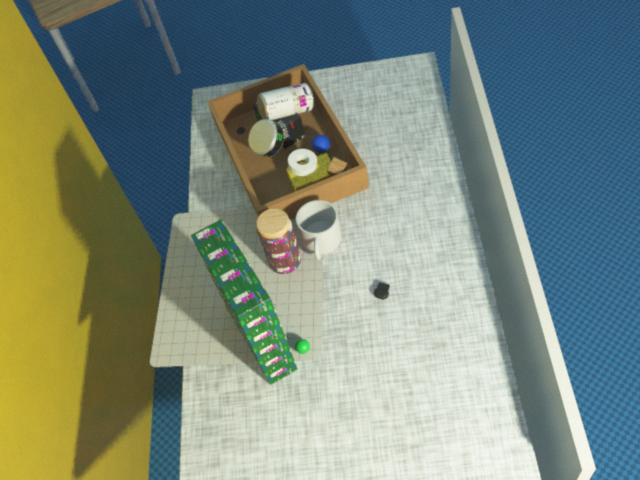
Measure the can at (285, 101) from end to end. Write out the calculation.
Real size ≈ 13.2 cm
Endpoints: (258, 108), (312, 95)
Apparent size = √((312 - 258)² + (108 - 95)²) = 56 px
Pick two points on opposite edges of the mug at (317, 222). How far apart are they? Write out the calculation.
Real size ≈ 11.5 cm
Endpoints: (312, 201), (326, 252)
Apparent size = √((326 - 312)² + (252 - 201)²) = 53 px
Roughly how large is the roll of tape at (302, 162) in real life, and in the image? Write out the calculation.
Real size ≈ 6.4 cm
Endpoints: (288, 162), (316, 162)
Apparent size = 316 - 288 = 28 px
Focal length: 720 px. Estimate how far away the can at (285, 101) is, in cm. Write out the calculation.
Depth = focal length × real size / apparent size = 720 × 13.2 / 56 = 169.7 cm
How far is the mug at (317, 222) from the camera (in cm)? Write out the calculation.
Depth = focal length × real size / apparent size = 720 × 11.5 / 53 = 156.2 cm
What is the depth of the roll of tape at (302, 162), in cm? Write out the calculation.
Depth = focal length × real size / apparent size = 720 × 6.4 / 28 = 164.6 cm
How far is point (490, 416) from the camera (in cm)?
132.6
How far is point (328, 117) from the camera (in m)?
1.724
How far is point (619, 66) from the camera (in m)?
2.797
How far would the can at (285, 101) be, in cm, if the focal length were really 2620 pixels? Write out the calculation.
Depth = focal length × real size / apparent size = 2620 × 13.2 / 56 = 617.6 cm
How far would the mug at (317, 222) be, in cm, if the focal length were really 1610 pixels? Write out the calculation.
Depth = focal length × real size / apparent size = 1610 × 11.5 / 53 = 349.3 cm
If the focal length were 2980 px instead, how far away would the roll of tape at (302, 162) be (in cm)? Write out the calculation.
Depth = focal length × real size / apparent size = 2980 × 6.4 / 28 = 681.1 cm
